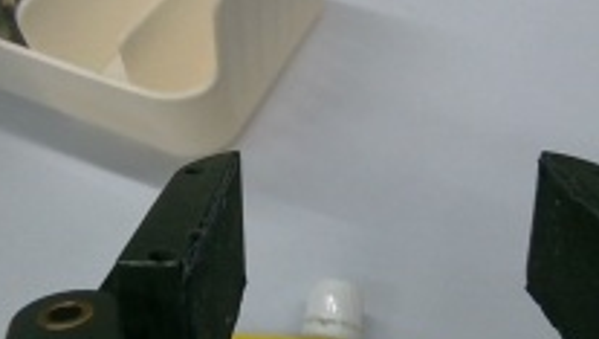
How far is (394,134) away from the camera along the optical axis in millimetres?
283

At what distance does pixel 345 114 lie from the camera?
0.290m

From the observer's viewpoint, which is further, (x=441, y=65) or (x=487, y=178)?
(x=441, y=65)

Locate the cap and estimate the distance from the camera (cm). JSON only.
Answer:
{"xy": [331, 305], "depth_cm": 21.3}

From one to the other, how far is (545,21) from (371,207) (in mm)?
151

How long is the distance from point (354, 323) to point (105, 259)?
103 mm

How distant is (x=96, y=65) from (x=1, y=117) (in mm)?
49

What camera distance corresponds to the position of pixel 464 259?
245 millimetres

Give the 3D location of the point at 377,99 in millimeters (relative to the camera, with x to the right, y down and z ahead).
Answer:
(37, -33, 295)

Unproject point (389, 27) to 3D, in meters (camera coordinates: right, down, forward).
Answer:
(0.047, -0.074, 0.325)

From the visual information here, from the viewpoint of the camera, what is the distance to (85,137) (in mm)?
288

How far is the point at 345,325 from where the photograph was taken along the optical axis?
21.1cm

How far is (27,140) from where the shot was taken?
11.35 inches

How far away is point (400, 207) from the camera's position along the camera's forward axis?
260mm

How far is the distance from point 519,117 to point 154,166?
16.6cm

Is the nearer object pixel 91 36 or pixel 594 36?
pixel 91 36

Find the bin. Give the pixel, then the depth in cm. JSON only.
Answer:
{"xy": [258, 15], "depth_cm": 24.4}

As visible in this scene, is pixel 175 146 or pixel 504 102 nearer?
pixel 175 146

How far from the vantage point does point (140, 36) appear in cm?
24.1
